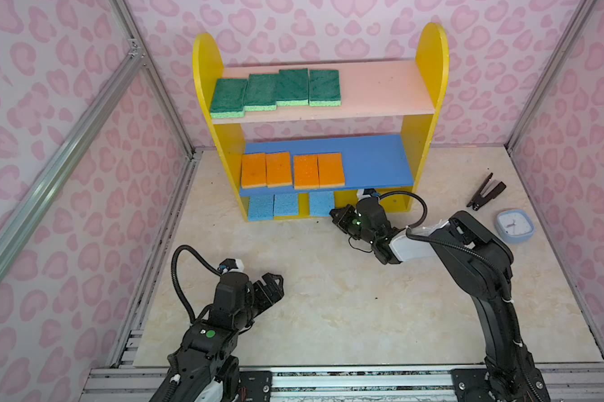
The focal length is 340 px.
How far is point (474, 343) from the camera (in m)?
0.81
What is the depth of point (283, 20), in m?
0.92
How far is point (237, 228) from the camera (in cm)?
102.6
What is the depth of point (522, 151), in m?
1.21
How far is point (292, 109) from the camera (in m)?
0.75
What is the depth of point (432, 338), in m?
0.82
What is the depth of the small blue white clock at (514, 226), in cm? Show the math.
Edge pixels: (514, 209), (514, 243)
Actual size ≈ 9.9 cm
Size in the image = 243 - 209 = 34 px
Distance = focal length · actual size / size in the image = 340 · 9.9 / 34 = 99.0 cm
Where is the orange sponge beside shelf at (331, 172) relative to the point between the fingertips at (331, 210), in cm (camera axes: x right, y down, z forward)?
0.0, -11.4, -5.1
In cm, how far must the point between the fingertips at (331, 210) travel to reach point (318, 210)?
4.1
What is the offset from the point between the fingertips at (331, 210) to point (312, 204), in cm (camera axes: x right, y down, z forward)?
-5.7, -2.1, -0.6
